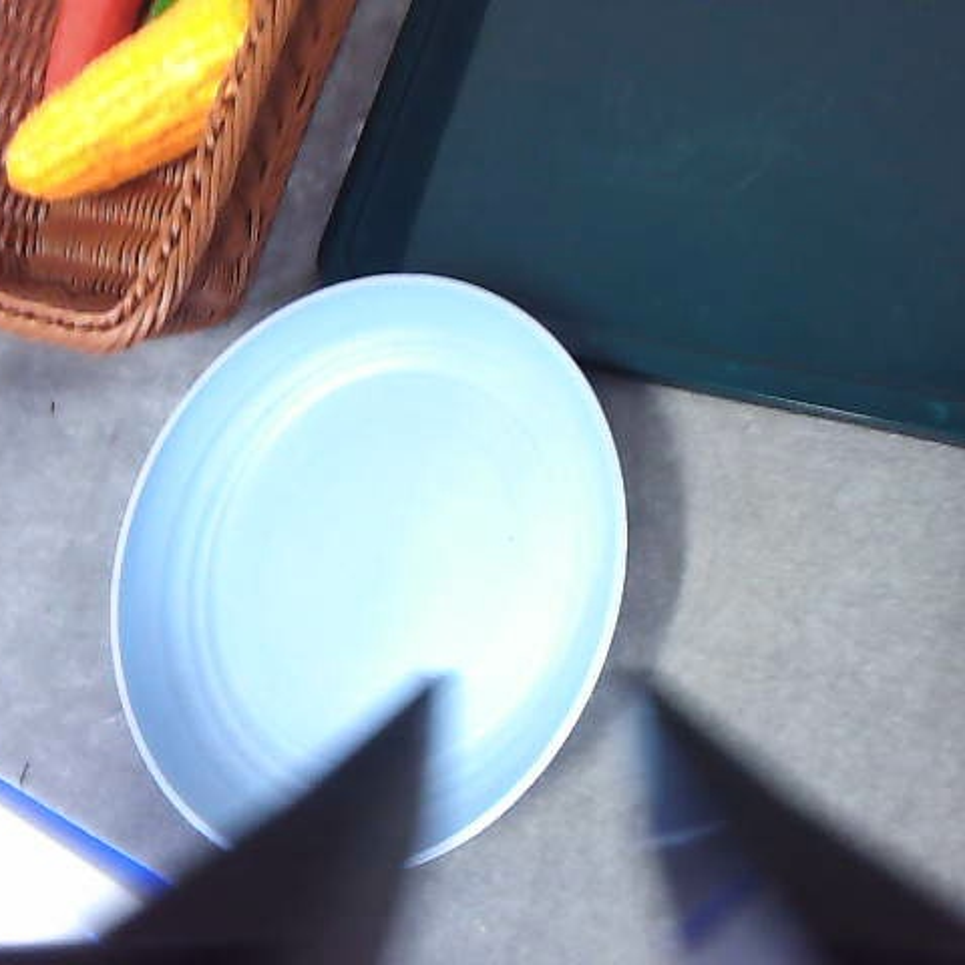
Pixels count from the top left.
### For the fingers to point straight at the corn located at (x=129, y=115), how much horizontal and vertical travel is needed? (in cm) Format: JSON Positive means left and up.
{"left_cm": 16.3, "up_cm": 7.6}

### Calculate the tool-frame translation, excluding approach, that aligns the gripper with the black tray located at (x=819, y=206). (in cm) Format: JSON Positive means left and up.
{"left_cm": -8.8, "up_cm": 4.9}

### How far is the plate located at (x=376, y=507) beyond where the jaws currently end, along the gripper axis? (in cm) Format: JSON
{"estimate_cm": 19.5}

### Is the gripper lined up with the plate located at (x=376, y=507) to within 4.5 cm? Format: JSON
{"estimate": false}

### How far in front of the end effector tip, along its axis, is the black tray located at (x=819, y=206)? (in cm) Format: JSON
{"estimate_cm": 18.9}

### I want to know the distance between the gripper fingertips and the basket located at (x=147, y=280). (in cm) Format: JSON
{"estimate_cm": 24.7}

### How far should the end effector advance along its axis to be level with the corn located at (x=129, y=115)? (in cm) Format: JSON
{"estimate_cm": 29.2}

